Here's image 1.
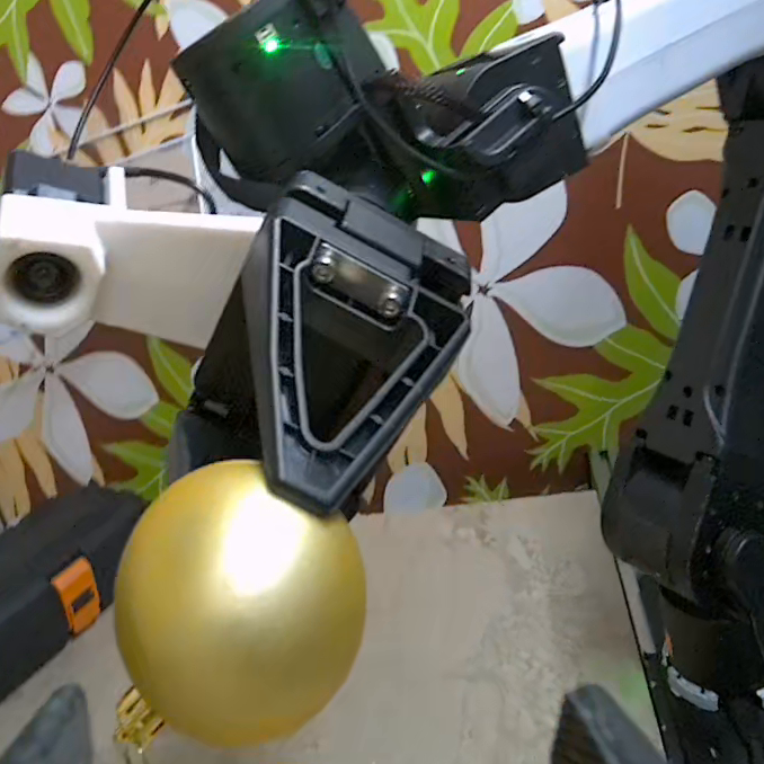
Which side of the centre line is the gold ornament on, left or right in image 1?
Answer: left
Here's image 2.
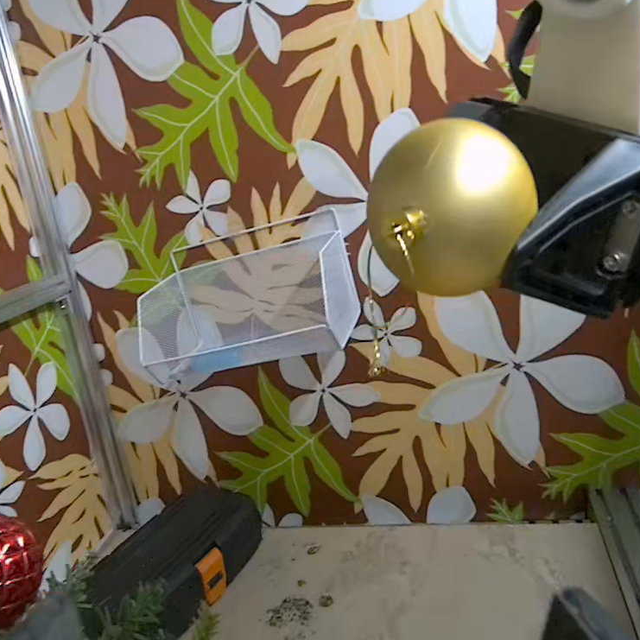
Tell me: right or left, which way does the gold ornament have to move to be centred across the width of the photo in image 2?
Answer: left
